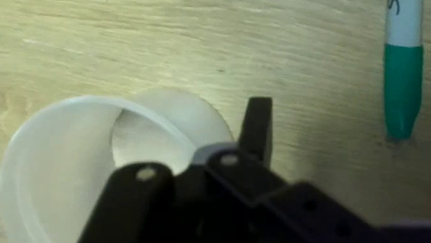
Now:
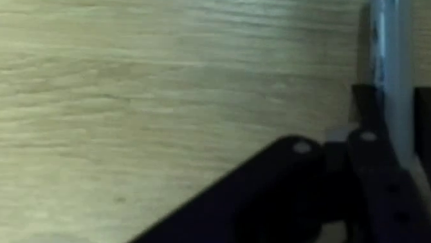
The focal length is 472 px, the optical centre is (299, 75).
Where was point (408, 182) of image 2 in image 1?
on the gripper
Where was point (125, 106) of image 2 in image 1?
[227, 4]
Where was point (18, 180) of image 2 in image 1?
[152, 48]
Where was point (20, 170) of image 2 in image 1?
[154, 41]
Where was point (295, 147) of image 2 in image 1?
on the gripper
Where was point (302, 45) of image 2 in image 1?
out of view
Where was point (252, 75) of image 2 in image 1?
out of view
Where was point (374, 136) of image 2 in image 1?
on the gripper
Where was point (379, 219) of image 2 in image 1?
on the gripper
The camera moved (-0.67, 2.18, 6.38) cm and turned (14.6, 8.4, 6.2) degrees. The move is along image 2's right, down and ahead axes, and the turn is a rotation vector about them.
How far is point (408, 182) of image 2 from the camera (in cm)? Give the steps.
Match in image 1: it moves with the camera, so can't triangulate
Depth by eye ≈ 9.9 cm
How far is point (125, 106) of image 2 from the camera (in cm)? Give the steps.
Match in image 1: (227, 4)
Lens distortion: small
Without the rotation = (227, 4) rotated by (-14.6, -8.4, -6.2) degrees = (153, 137)
Parallax in y = 137 − 106 = 31 px
Pixels from centre = 137 − 75 = 62 px
Depth = (focal length × move down − pixels from centre × move ahead) ÷ parallax = (472 × 2.18 − 62 × 6.38) ÷ 31 = (1028.96 − 395.56) ÷ 31 = 633.4 ÷ 31 = 20.4 cm
